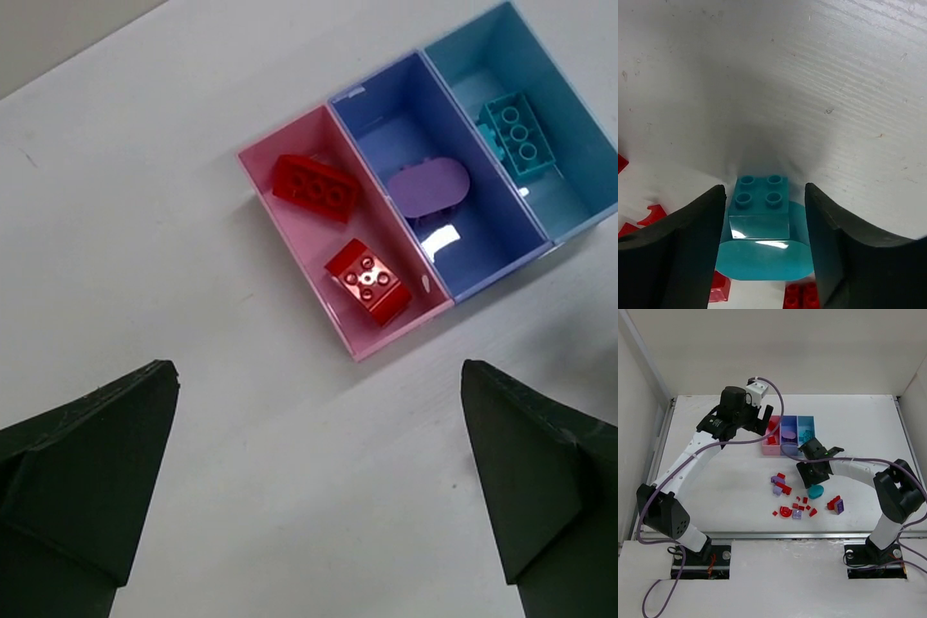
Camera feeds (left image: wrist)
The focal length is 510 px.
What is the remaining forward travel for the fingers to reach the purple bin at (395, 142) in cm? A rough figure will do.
29cm

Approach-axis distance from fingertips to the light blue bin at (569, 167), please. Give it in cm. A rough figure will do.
25cm

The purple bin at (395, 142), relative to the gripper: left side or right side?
right

